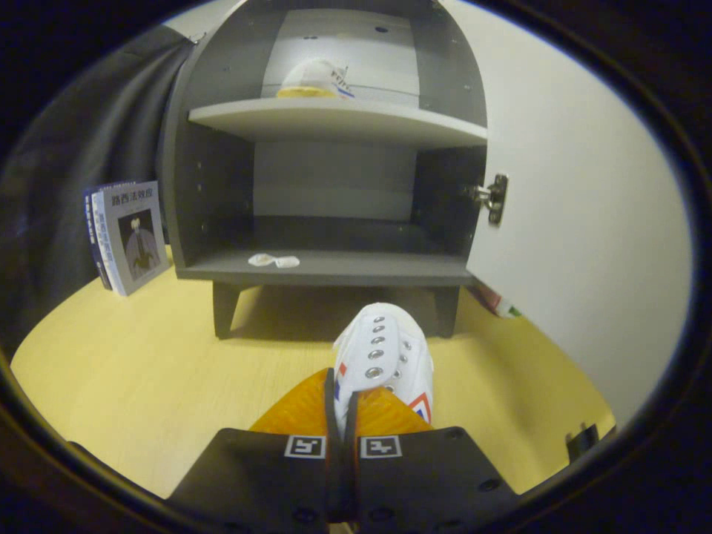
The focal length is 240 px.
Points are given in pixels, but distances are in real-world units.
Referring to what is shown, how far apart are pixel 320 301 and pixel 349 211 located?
0.23 meters

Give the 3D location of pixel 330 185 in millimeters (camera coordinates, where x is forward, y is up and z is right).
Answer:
(461, 189, -49)

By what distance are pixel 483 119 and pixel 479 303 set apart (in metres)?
0.35

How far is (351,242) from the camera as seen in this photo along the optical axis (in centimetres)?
32.6

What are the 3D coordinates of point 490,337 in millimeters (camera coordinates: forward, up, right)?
(319, -122, 209)

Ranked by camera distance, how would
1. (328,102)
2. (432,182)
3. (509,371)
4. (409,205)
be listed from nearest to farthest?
(328,102)
(509,371)
(432,182)
(409,205)

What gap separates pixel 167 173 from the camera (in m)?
0.17

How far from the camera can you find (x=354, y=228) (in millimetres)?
401

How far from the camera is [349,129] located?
0.925 feet

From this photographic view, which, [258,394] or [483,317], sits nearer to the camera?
[258,394]

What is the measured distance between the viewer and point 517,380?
0.23 m

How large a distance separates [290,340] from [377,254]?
16.6 centimetres

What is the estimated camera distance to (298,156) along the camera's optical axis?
42.3 cm

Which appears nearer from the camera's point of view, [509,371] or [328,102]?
[328,102]

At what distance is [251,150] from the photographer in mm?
383

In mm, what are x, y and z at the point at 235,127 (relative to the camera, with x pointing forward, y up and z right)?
(232, 207, -149)

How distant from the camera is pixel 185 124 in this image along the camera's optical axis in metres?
0.16

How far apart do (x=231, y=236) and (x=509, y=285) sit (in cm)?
35.2

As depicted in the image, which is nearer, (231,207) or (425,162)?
(231,207)

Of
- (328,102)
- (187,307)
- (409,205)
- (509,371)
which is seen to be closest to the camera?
(328,102)

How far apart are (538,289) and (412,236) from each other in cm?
24.4

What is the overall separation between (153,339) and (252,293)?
7.42 inches

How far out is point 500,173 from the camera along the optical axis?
0.20 meters
